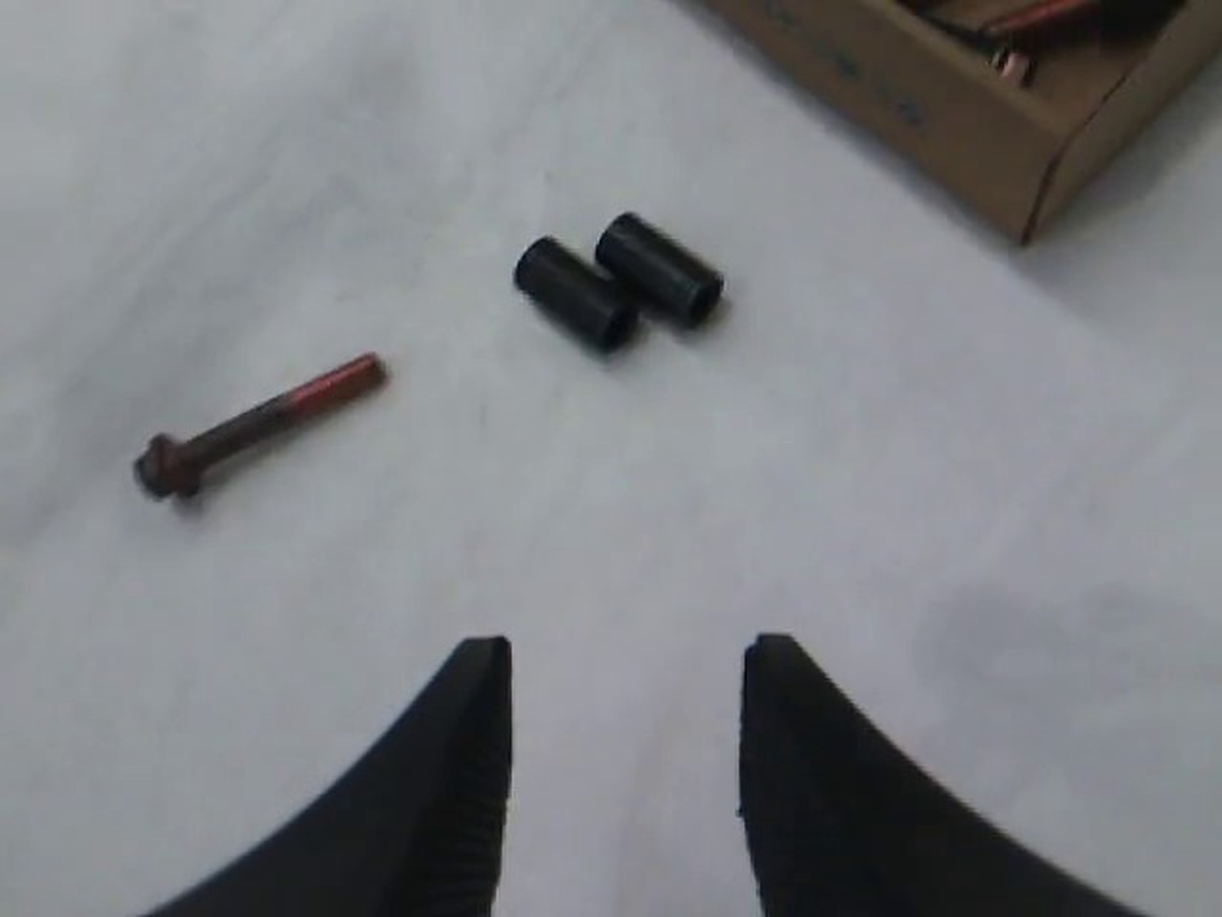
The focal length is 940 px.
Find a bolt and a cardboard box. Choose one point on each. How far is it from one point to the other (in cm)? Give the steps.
Bolt: pixel (172, 467), depth ≈ 27.0 cm
Cardboard box: pixel (1012, 148), depth ≈ 21.6 cm
Difference across the image ≈ 23.0 cm
Depth difference = 27.0 - 21.6 = 5.4 cm
Distance = sqrt(difference across the image^2 + depth difference^2) = sqrt(23.0^2 + 5.4^2) = 23.6 cm
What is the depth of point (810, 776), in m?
0.084
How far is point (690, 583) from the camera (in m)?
0.240
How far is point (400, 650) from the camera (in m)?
0.253
